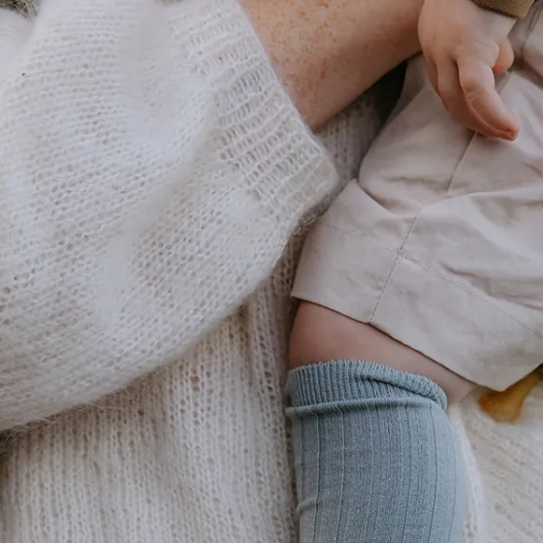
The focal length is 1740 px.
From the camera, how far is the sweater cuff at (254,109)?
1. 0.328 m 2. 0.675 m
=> 2
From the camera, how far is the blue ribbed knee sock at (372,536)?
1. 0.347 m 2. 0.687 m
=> 2
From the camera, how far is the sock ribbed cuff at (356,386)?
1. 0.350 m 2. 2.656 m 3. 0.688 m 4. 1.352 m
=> 3
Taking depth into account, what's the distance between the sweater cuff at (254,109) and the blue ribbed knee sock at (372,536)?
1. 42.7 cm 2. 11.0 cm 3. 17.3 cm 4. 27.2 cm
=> 3
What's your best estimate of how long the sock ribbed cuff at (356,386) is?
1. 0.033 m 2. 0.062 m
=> 2
